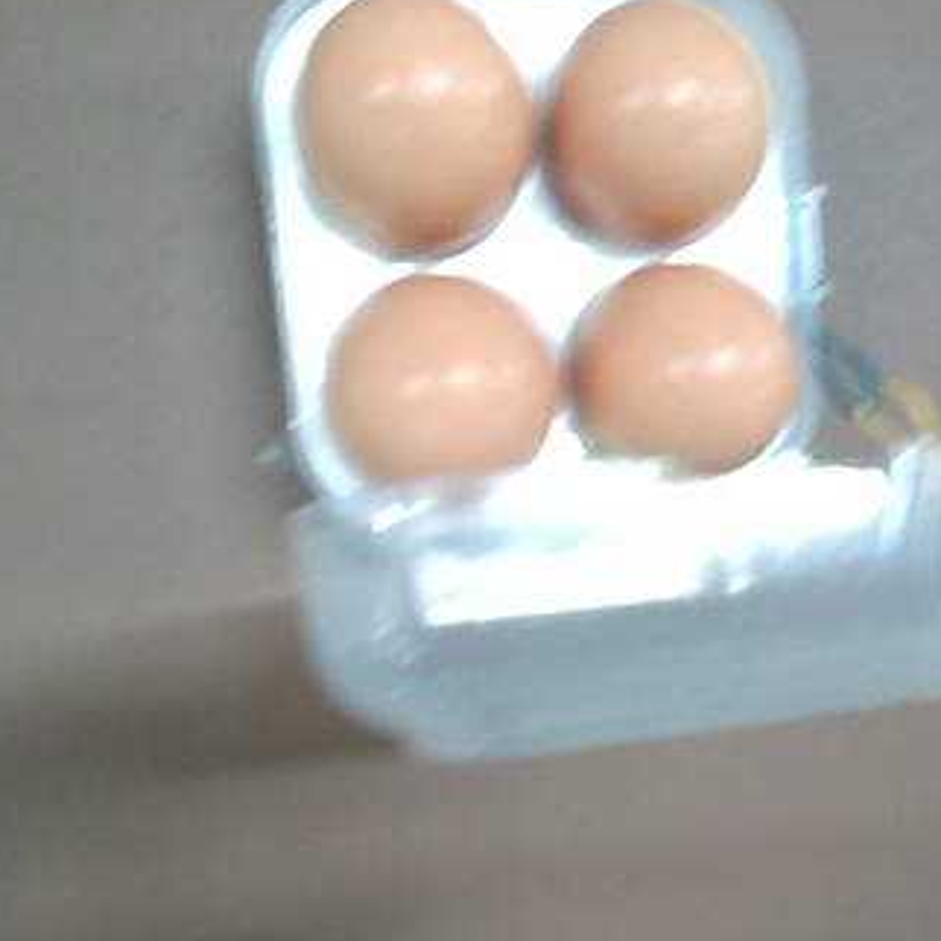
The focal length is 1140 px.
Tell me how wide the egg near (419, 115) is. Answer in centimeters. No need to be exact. That'd be about 4 cm.
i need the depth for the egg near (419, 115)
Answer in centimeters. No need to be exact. Its depth is about 19 cm.
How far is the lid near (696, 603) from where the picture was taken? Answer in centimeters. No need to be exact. Estimated at 20 cm.
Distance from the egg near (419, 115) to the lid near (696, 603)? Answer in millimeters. About 94 mm apart.
